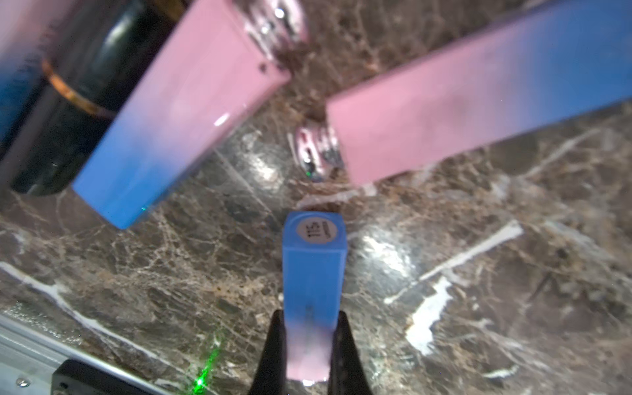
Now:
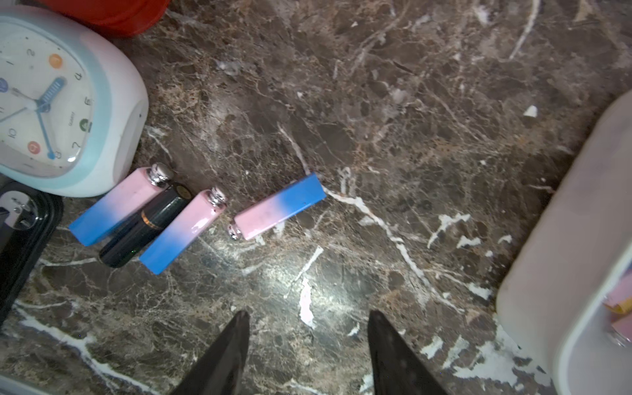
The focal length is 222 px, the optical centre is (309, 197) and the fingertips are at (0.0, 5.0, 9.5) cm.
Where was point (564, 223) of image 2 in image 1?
out of view
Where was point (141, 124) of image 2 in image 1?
out of view
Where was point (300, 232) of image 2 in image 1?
[480, 181]
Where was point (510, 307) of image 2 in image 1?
out of view
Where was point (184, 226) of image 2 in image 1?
[165, 108]
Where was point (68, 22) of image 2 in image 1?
out of view
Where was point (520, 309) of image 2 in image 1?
out of view
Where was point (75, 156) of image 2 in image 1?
out of view
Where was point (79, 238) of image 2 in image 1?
out of view
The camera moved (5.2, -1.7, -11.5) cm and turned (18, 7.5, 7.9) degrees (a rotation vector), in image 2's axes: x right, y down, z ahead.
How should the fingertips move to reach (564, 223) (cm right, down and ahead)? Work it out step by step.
Match in image 1: out of view, so can't triangulate
Depth by eye ≈ 16.8 cm
Right of the camera = (x - centre x) * depth / focal length = (564 - 309) * 16.8 / 222 = 19.3 cm
Down from the camera = (y - centre y) * depth / focal length = (223 - 197) * 16.8 / 222 = 2.0 cm
Offset = (right, down, depth) - fingertips = (19.3, 2.0, 16.8) - (0.0, 5.0, 9.5) = (19.3, -3.0, 7.3) cm
Would closing now pinch that exact spot? no
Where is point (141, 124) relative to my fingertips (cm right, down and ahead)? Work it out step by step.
Match in image 1: out of view, so can't triangulate
Depth by eye ≈ 16.2 cm
Right of the camera ≈ -12.3 cm
Down from the camera ≈ -5.0 cm
Offset = (right, down, depth) - fingertips = (-12.3, -5.0, 16.2) - (0.0, 5.0, 9.5) = (-12.3, -10.0, 6.7) cm
Would closing now pinch that exact spot? no
